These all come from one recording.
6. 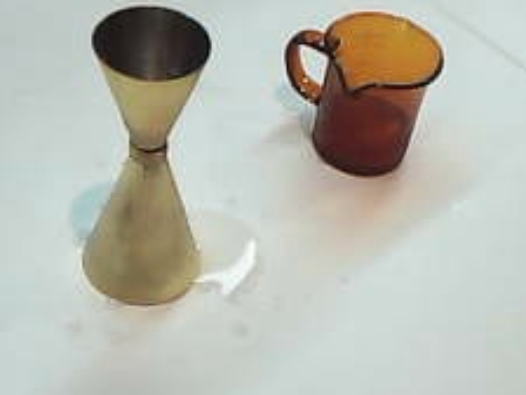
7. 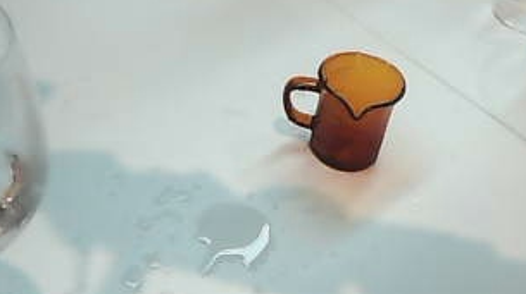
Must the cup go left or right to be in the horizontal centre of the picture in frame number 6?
left
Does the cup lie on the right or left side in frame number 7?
right
